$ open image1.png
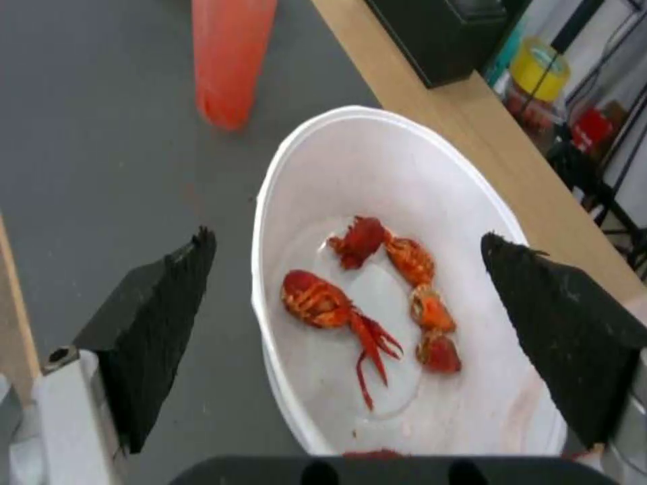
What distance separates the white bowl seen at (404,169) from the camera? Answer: Its depth is about 308 millimeters.
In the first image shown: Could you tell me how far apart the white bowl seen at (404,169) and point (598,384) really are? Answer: I get 244 millimeters.
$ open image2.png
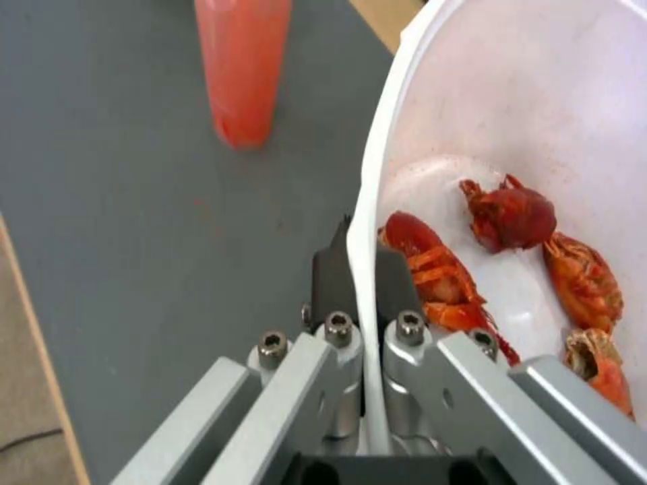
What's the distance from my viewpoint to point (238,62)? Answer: It's roughly 239 millimeters from the lens.
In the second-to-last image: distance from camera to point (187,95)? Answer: Its depth is about 343 millimeters.
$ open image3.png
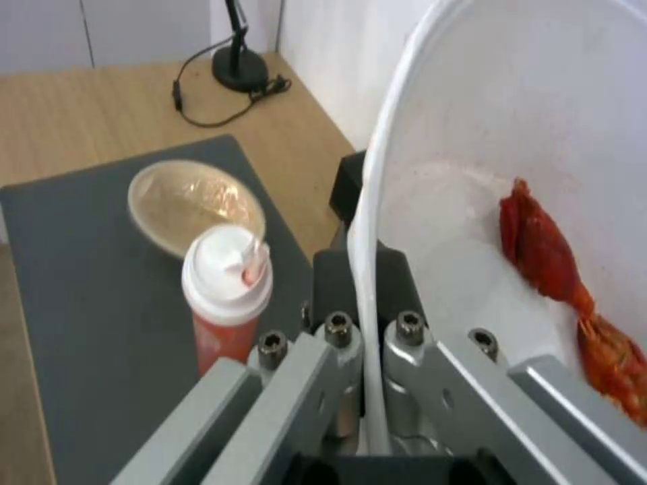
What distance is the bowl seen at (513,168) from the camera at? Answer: It's about 199 millimeters away.
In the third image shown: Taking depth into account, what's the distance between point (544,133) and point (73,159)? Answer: 710 millimeters
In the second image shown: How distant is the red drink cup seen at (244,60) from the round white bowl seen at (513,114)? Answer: I get 182 millimeters.
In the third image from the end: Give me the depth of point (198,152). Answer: I'd say 317 millimeters.
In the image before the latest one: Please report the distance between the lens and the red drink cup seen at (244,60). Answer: The red drink cup seen at (244,60) sits about 238 millimeters away.
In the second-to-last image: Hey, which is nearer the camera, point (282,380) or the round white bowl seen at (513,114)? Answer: Point (282,380) is the nearer one.
